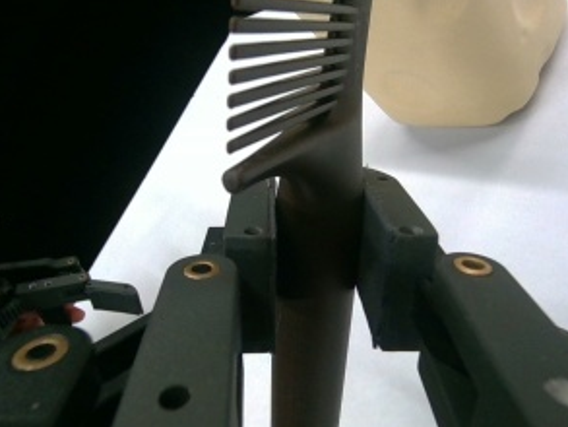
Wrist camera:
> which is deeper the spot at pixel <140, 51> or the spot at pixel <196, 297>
spot at pixel <140, 51>
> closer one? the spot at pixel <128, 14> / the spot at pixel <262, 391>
spot at pixel <262, 391>
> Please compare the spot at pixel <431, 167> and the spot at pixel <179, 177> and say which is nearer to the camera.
spot at pixel <431, 167>
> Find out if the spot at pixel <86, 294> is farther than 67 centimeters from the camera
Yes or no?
No
